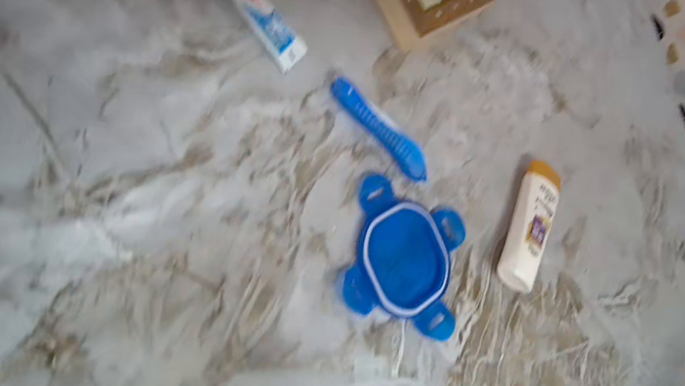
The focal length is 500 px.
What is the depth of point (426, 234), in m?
0.415
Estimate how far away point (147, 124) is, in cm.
31.7
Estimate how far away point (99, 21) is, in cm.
31.6
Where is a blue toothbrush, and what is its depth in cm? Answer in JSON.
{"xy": [397, 142], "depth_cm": 40.6}
